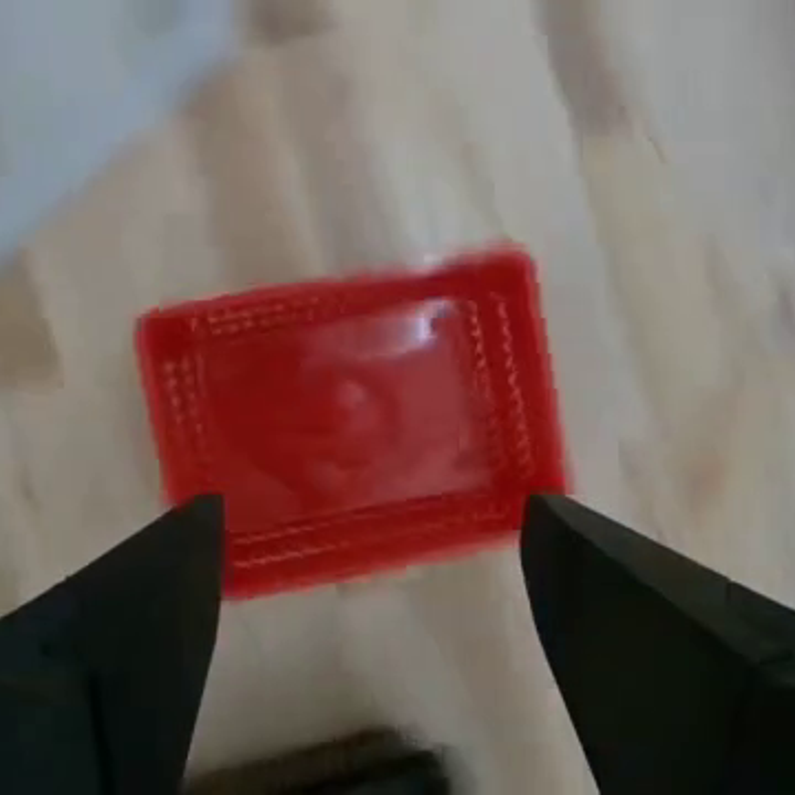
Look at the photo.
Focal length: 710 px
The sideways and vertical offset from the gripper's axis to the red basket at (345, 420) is 1.2cm right and 7.3cm down.
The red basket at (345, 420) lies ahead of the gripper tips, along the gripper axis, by 22.1cm.
